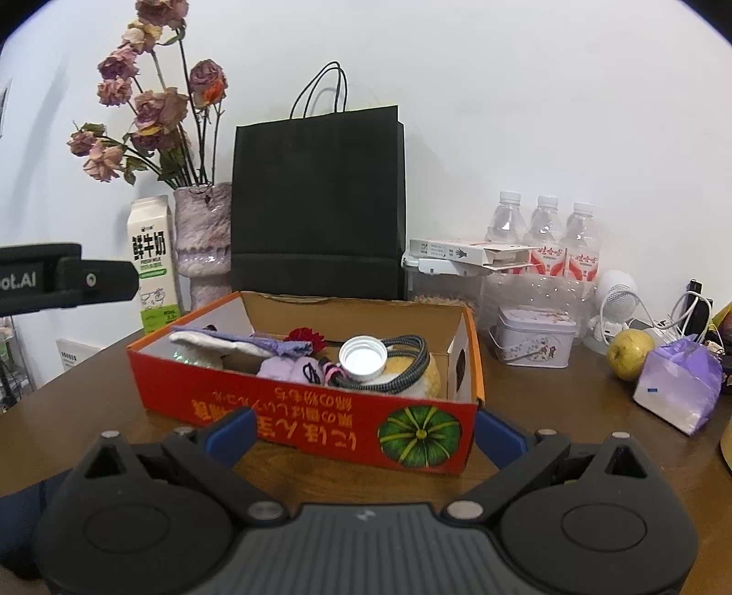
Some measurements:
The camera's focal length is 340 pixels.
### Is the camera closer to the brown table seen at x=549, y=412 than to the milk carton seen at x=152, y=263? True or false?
true

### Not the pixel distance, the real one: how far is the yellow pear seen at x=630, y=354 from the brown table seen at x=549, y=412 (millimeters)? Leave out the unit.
151

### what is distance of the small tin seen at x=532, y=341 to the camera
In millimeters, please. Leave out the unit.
398

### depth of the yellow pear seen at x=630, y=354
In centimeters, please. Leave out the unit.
33.1

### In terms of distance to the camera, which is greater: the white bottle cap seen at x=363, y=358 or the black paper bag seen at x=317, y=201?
black paper bag

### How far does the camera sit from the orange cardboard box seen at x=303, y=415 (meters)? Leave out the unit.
0.245

